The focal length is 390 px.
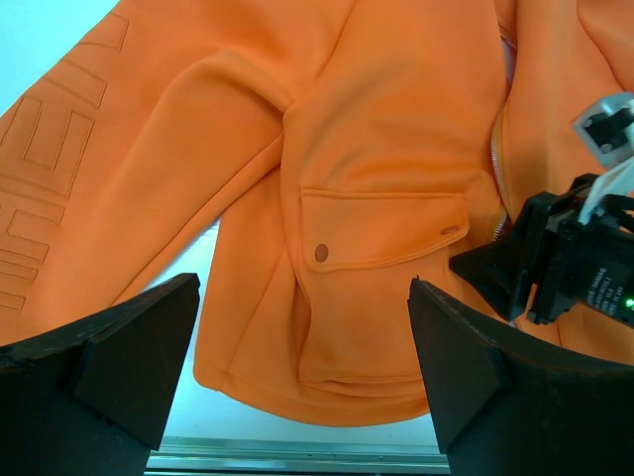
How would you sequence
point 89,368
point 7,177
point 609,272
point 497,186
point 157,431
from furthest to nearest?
point 497,186, point 7,177, point 609,272, point 157,431, point 89,368

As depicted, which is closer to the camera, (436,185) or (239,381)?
(239,381)

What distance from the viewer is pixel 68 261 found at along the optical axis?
0.30 m

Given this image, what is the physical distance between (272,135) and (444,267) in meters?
0.20

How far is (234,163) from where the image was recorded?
329 millimetres

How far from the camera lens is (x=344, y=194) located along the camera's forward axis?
340 mm

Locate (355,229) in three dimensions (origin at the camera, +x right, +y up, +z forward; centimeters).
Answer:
(3.4, 1.1, 35.0)

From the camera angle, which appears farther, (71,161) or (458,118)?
(458,118)

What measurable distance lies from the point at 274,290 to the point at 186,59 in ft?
0.70

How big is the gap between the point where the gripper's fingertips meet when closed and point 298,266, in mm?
186

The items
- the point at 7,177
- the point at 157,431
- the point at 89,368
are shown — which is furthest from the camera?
the point at 7,177

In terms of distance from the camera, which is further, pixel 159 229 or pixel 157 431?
pixel 159 229

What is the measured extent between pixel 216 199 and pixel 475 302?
0.26m

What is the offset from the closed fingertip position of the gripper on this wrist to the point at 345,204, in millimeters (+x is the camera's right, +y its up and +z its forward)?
(31, 49, 193)

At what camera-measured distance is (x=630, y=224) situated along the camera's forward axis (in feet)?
0.85

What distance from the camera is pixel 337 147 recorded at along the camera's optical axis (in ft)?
1.10

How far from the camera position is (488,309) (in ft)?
1.24

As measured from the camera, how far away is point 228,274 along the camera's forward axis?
330mm

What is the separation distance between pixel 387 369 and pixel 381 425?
0.180ft

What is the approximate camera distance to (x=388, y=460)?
14.45 inches

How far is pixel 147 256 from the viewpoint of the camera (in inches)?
12.38

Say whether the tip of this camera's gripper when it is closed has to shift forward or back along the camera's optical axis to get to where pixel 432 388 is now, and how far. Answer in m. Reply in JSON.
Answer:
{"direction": "back", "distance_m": 0.032}

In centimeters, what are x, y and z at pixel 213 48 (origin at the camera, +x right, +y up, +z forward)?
(-9.0, 16.9, 33.7)

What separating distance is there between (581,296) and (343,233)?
182mm

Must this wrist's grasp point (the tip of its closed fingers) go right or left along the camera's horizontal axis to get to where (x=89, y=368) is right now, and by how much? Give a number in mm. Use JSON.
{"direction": "left", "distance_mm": 41}

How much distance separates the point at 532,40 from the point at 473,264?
227mm

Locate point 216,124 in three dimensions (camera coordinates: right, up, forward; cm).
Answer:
(-8.3, 9.7, 32.2)
